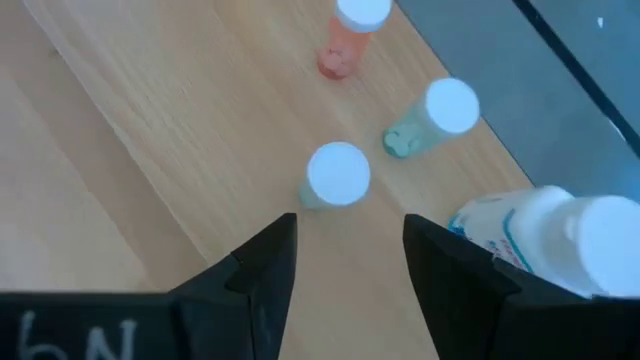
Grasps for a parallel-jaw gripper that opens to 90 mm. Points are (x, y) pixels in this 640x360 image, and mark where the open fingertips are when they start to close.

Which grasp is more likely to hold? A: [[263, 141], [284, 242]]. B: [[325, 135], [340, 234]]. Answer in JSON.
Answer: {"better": "B", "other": "slips"}

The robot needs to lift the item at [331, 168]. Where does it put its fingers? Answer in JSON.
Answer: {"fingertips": [[295, 146], [357, 222]]}

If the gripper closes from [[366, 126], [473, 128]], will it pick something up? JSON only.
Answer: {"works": true}

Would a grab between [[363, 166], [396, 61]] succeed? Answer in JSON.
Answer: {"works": false, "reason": "slips"}

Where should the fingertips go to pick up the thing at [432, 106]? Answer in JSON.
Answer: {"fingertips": [[395, 89], [447, 163]]}

